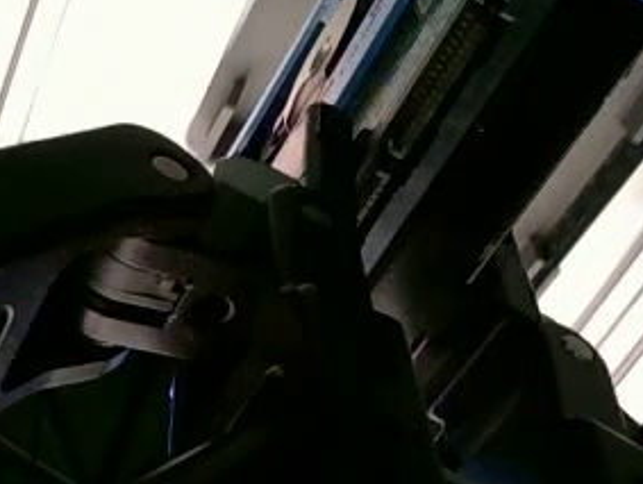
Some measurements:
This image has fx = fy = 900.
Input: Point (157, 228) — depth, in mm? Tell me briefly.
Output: In this image, the depth of point (157, 228) is roughly 106 mm.
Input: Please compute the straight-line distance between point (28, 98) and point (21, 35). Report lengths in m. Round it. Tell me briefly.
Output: The vector from point (28, 98) to point (21, 35) has a length of 0.03 m.
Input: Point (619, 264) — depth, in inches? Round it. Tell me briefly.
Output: Looking through the camera, point (619, 264) is about 19 in away.
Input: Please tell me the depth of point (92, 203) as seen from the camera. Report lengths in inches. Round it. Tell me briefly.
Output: Point (92, 203) is at a depth of 4 in.
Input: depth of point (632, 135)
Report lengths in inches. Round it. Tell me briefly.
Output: In camera coordinates, point (632, 135) has a depth of 17 in.
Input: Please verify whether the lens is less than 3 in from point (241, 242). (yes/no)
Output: No.
